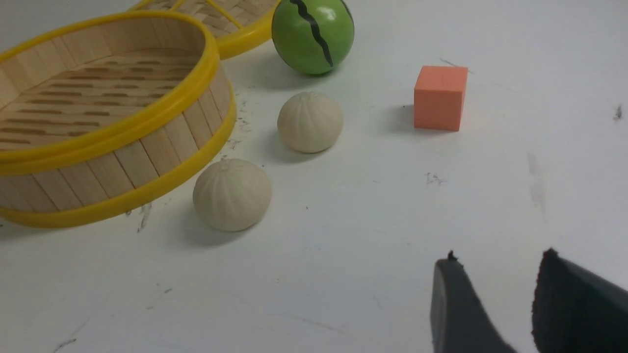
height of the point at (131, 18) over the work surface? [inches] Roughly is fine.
3
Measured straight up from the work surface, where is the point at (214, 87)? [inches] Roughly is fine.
2
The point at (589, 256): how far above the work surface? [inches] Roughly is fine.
0
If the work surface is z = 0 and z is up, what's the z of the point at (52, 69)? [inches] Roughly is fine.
2
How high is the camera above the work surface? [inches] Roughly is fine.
8
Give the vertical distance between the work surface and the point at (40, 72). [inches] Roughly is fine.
2
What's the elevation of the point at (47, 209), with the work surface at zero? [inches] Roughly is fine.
1
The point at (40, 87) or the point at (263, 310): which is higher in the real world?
point at (40, 87)
